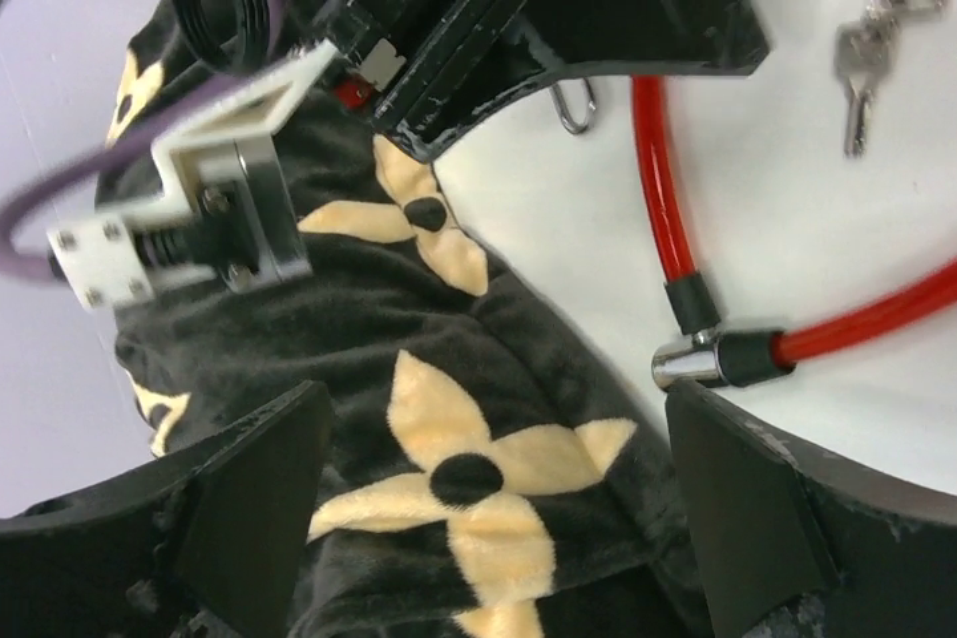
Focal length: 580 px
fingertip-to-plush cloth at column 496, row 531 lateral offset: left by 0.3 cm
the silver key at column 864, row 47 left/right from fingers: right by 11.7 cm
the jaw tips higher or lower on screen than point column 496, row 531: higher
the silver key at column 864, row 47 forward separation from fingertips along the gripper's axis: 10.2 cm
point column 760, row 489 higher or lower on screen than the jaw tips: lower
